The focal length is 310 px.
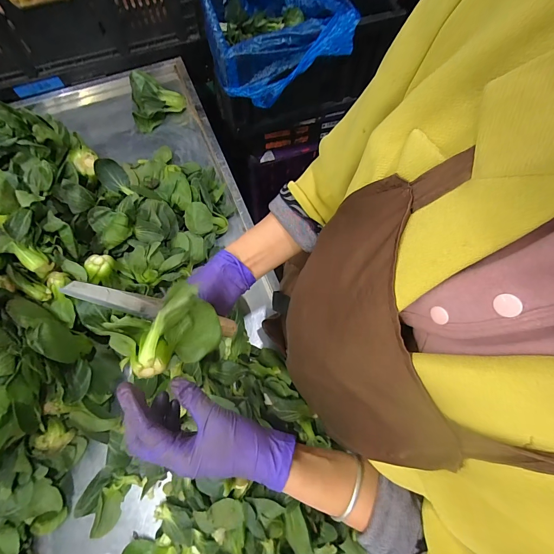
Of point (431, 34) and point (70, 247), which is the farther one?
point (70, 247)

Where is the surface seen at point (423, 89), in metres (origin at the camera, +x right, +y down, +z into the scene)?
(0.091, -0.117, 0.195)

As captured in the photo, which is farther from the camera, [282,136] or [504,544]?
[282,136]

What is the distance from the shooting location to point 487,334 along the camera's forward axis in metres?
0.172

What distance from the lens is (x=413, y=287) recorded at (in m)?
0.190

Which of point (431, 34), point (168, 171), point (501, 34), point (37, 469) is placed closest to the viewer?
point (501, 34)

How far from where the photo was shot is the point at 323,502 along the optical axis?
0.302 meters

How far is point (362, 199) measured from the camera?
0.816 ft

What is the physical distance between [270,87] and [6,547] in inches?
34.87

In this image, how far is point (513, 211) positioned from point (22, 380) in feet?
1.718

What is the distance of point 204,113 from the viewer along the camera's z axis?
2.363 feet

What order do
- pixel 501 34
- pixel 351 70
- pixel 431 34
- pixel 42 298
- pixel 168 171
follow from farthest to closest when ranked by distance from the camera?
1. pixel 351 70
2. pixel 168 171
3. pixel 42 298
4. pixel 431 34
5. pixel 501 34

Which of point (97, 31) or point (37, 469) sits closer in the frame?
point (37, 469)

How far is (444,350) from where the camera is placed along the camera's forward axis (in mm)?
200

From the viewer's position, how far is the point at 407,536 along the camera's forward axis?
0.287m

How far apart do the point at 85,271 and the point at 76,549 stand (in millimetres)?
437

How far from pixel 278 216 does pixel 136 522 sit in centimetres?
53.1

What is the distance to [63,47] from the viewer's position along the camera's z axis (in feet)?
2.220

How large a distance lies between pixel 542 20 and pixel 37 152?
2.399 ft

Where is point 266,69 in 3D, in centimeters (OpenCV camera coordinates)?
(-2.2, -42.9, 65.1)

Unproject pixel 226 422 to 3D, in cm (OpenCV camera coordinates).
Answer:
(-4.9, 13.9, 30.1)

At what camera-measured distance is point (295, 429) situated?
52.2 cm

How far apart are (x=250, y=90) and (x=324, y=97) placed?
0.250 meters
